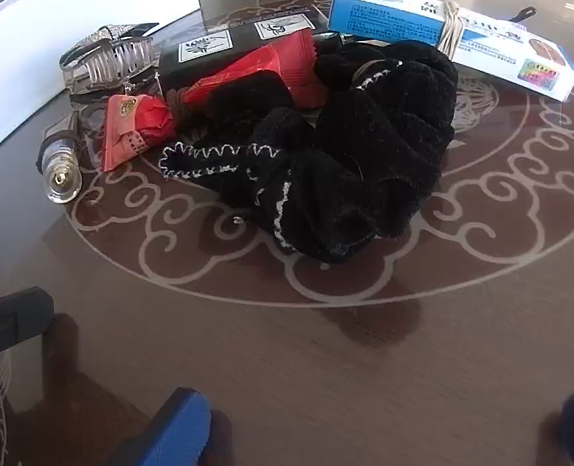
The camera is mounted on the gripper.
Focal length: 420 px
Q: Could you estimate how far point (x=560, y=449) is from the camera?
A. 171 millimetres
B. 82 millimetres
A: B
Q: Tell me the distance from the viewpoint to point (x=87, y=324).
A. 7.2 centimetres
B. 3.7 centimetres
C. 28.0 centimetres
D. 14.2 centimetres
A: D
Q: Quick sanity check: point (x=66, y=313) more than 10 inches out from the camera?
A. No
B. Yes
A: A
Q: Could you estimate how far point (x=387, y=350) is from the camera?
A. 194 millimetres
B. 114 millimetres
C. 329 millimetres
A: B
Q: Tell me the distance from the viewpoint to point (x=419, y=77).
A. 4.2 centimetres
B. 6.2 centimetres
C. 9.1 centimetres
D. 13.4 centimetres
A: D
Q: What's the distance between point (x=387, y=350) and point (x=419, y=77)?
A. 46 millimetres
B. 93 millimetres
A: B
